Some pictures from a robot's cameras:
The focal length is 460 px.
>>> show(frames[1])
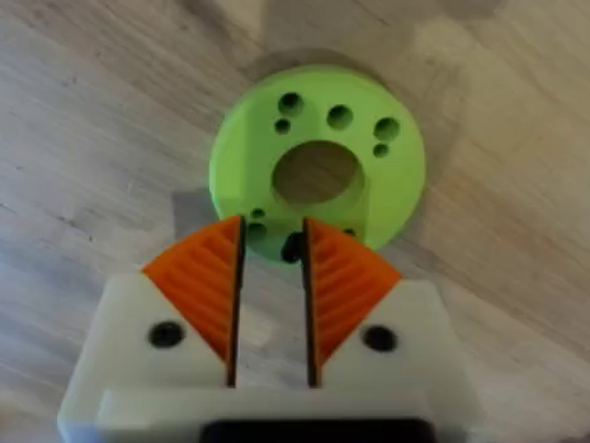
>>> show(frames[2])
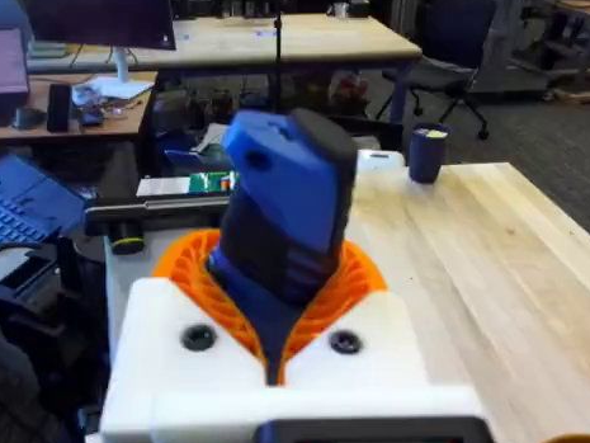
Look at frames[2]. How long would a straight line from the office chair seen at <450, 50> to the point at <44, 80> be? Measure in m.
2.395 m

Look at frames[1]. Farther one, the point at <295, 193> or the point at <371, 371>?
The point at <295, 193>

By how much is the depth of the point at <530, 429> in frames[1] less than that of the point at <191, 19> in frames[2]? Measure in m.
2.472 m

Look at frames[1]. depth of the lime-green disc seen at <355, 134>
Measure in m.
0.202 m

